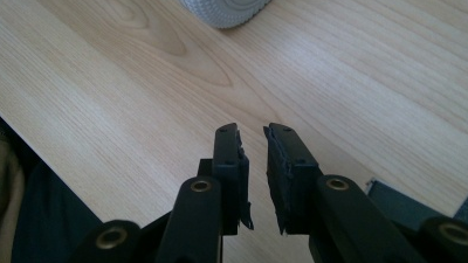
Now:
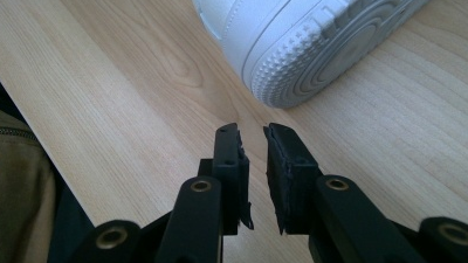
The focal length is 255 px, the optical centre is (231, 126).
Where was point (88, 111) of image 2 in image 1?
[37, 67]
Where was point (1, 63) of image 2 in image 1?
out of view
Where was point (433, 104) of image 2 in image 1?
[356, 11]
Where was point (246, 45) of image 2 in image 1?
out of view
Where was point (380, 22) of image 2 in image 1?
out of view
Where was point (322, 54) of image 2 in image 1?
out of view
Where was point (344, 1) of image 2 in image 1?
out of view
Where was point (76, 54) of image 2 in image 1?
[17, 14]
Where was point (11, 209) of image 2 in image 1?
out of view
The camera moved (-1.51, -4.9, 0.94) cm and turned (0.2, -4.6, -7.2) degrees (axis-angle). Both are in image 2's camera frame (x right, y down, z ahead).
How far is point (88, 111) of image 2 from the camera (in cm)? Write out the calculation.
Match in image 1: (37, 67)
Lens distortion: small
With the camera's turn undone = (37, 67) rotated by (-0.2, 4.6, 7.2) degrees = (76, 50)
Shift in y = 50 - 111 = -61 px
Pixels from centre = 50 - 126 = -76 px
Depth = (focal length × move down - pixels from centre × move ahead) / shift = (255 × (-4.9) - (-76) × 0.94) / (-61) = (-1249.5 - (-71.44)) / (-61) = -1178.06 / (-61) = 19.3 cm
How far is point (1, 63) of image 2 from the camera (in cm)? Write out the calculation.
Match in image 1: out of view, so can't triangulate
Depth ≈ 21.5 cm
